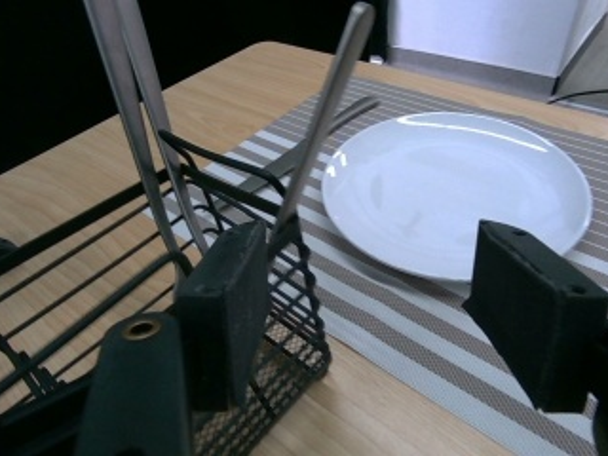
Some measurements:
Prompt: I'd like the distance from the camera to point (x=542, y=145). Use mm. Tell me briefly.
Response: About 333 mm.

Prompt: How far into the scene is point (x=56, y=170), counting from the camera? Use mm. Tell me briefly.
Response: The depth is 442 mm.

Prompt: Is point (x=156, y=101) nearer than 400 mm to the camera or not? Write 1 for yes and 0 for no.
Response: 1

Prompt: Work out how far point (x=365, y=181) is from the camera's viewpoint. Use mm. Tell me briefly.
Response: Depth: 347 mm.

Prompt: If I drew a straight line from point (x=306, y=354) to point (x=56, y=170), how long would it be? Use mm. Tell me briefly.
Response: It's about 352 mm.

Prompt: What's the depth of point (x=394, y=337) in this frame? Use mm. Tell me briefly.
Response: Approximately 248 mm.

